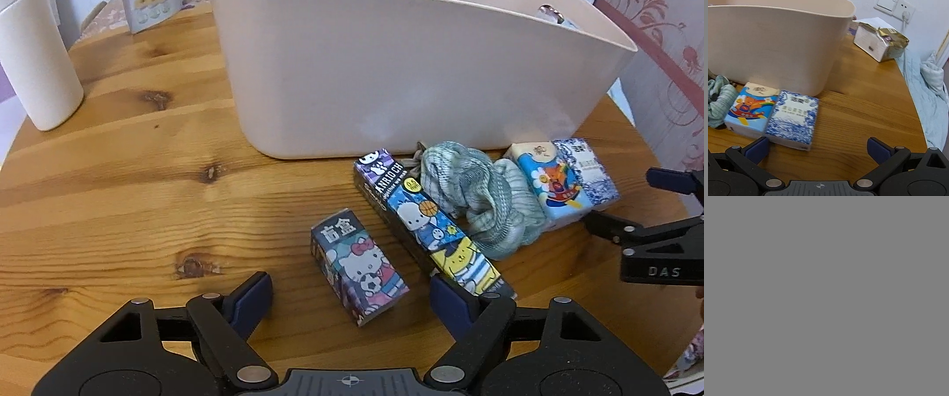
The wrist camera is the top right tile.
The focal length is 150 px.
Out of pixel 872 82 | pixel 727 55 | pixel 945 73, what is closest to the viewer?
pixel 727 55

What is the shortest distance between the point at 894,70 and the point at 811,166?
0.308m

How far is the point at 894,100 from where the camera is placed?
265mm

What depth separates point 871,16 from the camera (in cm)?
56.2

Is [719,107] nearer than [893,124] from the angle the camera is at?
Yes

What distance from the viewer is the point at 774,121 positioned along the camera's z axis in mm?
148

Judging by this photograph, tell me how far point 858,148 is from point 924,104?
35.6 centimetres

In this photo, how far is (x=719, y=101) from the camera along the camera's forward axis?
145mm

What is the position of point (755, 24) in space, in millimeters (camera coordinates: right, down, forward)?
(-67, -70, 121)

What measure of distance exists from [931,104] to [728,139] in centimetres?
54.1

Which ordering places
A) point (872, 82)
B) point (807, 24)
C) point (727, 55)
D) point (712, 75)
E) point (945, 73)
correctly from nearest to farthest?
point (807, 24) < point (727, 55) < point (712, 75) < point (872, 82) < point (945, 73)

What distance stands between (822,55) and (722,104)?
125 mm

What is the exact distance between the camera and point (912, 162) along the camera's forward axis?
81 mm

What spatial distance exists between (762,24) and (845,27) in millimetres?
82

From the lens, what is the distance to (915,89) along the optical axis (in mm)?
442

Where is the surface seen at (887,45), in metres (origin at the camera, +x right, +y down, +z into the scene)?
(0.137, -0.120, 0.325)

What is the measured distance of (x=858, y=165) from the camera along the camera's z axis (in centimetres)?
16.0

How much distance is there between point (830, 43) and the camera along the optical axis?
0.476 feet

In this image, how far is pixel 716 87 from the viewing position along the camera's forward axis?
153 millimetres

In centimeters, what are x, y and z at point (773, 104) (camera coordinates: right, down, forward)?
(-6.1, 0.7, 16.4)

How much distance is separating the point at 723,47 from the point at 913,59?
1.821 ft

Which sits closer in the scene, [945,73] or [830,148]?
[830,148]

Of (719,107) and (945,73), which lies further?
(945,73)
